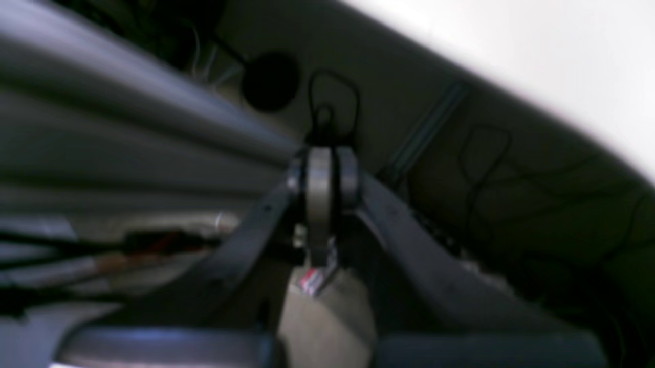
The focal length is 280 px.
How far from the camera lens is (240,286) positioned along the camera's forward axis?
58 millimetres

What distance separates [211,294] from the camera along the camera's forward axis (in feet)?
0.177

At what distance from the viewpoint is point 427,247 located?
0.219ft
